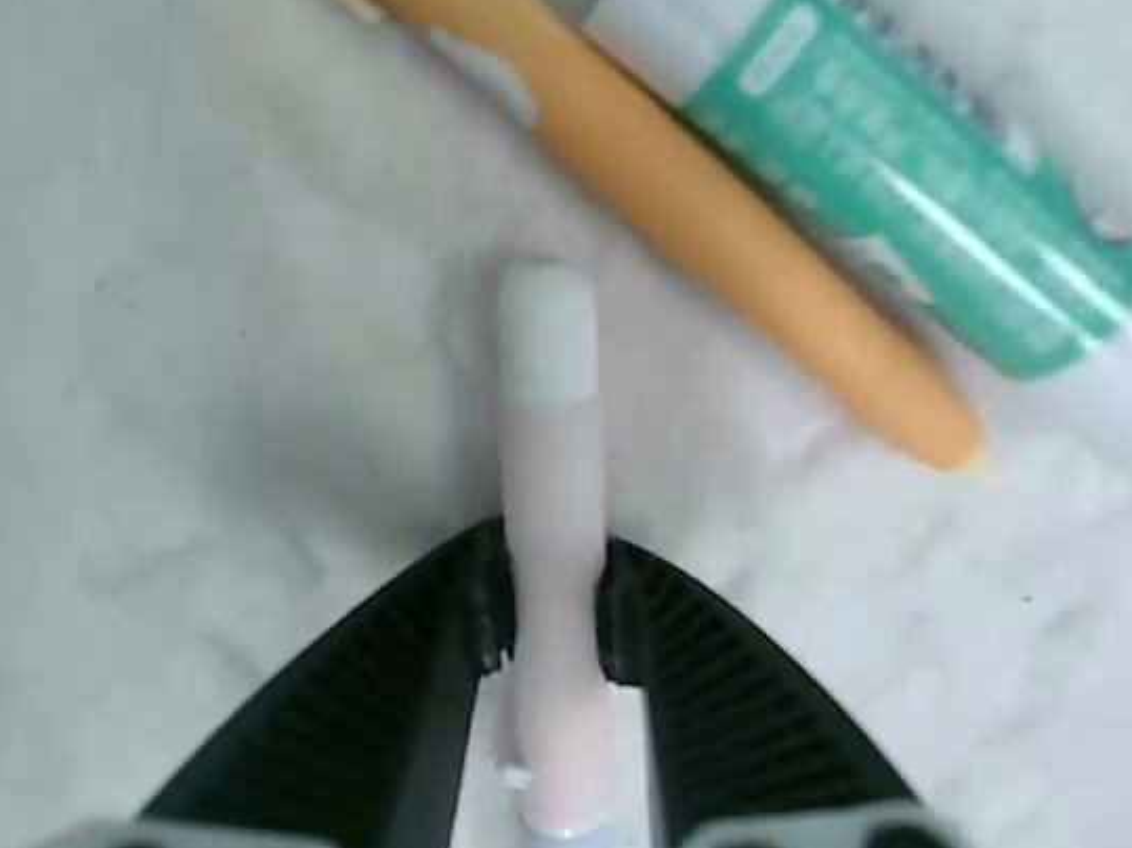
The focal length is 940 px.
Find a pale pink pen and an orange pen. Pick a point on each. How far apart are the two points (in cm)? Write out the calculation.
Pale pink pen: pixel (547, 406), depth: about 11.2 cm
Orange pen: pixel (673, 177), depth: about 10.0 cm
Offset in the image plane: about 2.8 cm
Depth offset = 11.2 - 10.0 = 1.2 cm
Total distance = sqrt(offset in the image plane^2 + depth offset^2) = sqrt(2.8^2 + 1.2^2) = 3.0 cm
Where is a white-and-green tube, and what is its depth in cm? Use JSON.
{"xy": [878, 114], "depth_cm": 9.4}
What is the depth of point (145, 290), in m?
0.111
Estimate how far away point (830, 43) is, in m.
0.092
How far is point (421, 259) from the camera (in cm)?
11.2
